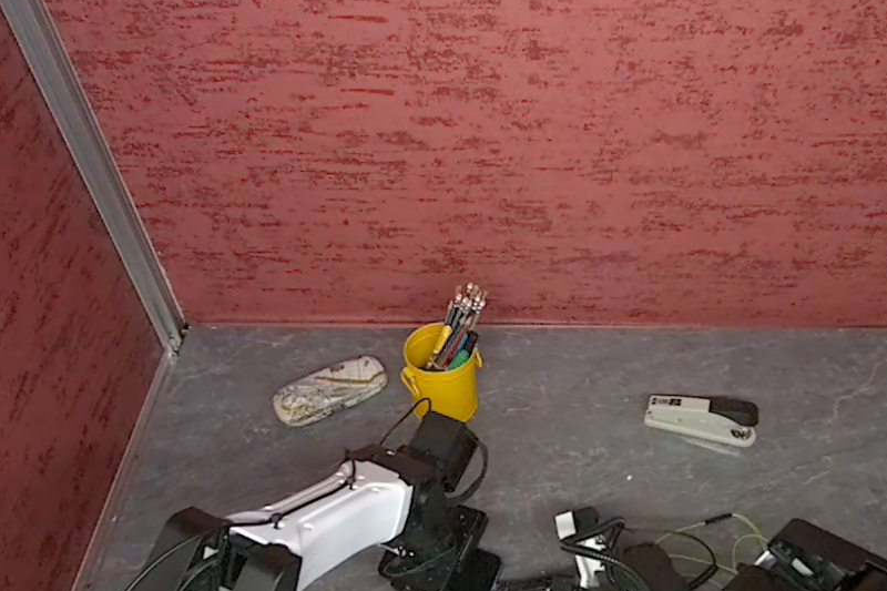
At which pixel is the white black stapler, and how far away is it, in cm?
(715, 419), 108.6 cm
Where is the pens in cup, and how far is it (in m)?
(456, 352), 1.052 m
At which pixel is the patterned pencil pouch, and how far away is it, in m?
(316, 395), 1.111 m
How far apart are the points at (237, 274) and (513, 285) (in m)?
0.413
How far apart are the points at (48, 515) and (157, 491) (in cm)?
12.8
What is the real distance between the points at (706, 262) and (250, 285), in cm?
68.4
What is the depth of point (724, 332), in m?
1.246
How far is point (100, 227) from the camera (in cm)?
108.3
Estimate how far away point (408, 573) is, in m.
0.858
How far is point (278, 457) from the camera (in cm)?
108.8
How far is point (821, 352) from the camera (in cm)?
122.0
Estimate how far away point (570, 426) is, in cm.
112.8
